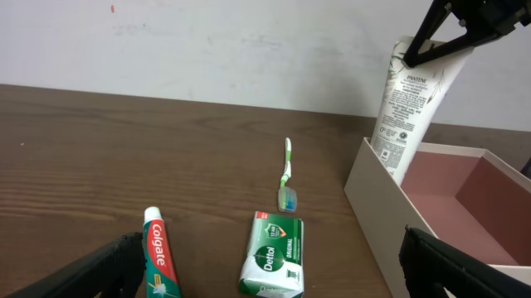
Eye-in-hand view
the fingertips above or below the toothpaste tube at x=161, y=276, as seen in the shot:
above
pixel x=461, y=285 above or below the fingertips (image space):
below
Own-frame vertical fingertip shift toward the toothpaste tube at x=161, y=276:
down
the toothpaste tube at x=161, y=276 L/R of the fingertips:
left
